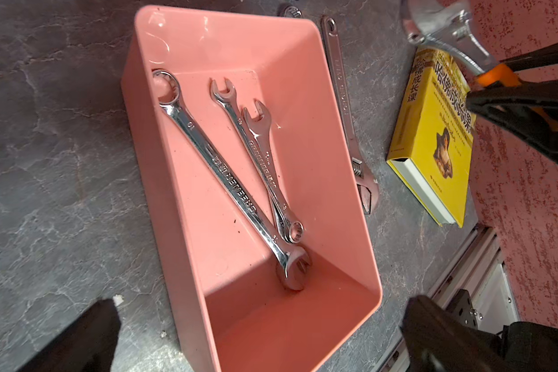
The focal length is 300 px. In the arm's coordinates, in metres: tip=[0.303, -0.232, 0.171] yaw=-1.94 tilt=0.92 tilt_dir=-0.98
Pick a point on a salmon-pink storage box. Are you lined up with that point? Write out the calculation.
Salmon-pink storage box: pixel (260, 334)
Spot straight below the gripper: (131, 260)
Offset right in the image ≈ 0.099 m
Offset up in the image ≈ -0.059 m
Image right, in the arm's axes = (cos(yaw), sin(yaw)) = (cos(-1.94), sin(-1.94)) = (-0.361, -0.933)
Image up, in the arm's axes = (-sin(yaw), cos(yaw)) = (0.933, -0.361)
Move = offset right × image right + offset up × image up = 0.099 × (-0.361, -0.933) + (-0.059) × (0.933, -0.361) = (-0.091, -0.071) m
Target = tip + move = (0.303, -0.232) + (-0.091, -0.071) = (0.212, -0.303) m
Length of the move = √((-0.091)² + (-0.071)²) = 0.115 m
Lined up (within 0.02 m)? 0.115 ≥ 0.02, so no
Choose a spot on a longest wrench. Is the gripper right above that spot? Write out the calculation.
Longest wrench: pixel (367, 184)
Spot straight below the gripper: (131, 260)
Offset right in the image ≈ 0.277 m
Offset up in the image ≈ 0.066 m
Image right, in the arm's axes = (cos(yaw), sin(yaw)) = (cos(-1.94), sin(-1.94)) = (-0.361, -0.933)
Image up, in the arm's axes = (-sin(yaw), cos(yaw)) = (0.933, -0.361)
Move = offset right × image right + offset up × image up = 0.277 × (-0.361, -0.933) + 0.066 × (0.933, -0.361) = (-0.038, -0.282) m
Target = tip + move = (0.303, -0.232) + (-0.038, -0.282) = (0.265, -0.514) m
Length of the move = √((-0.038)² + (-0.282)²) = 0.285 m
Lined up (within 0.02 m)? 0.285 ≥ 0.02, so no
